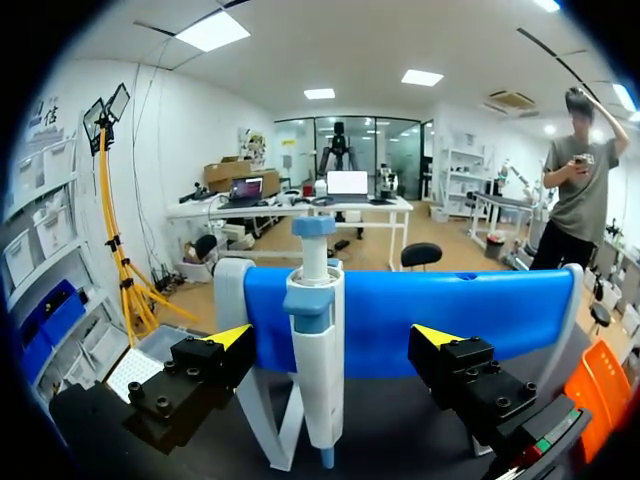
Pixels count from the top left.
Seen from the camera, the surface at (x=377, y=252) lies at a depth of 255 centimeters.
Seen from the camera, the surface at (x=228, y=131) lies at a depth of 294 centimeters.
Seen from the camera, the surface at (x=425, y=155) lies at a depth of 473 centimeters.
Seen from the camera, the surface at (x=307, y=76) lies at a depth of 264 centimeters.
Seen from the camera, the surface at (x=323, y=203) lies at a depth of 159 centimeters.
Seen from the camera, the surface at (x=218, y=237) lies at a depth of 236 centimeters.
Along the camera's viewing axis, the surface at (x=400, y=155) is 496 centimeters out.
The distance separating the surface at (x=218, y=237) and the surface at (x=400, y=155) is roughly 474 centimeters.
